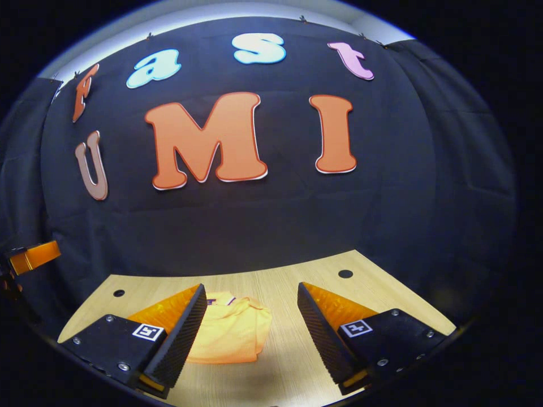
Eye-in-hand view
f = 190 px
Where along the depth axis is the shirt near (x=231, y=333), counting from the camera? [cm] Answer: 31.1cm.
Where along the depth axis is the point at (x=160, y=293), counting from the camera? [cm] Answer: 45.1cm.
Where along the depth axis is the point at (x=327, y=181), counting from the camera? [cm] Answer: 56.5cm.
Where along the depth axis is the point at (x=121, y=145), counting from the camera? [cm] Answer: 40.6cm.
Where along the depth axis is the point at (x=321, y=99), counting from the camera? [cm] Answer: 47.9cm.
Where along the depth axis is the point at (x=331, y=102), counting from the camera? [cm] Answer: 48.7cm.
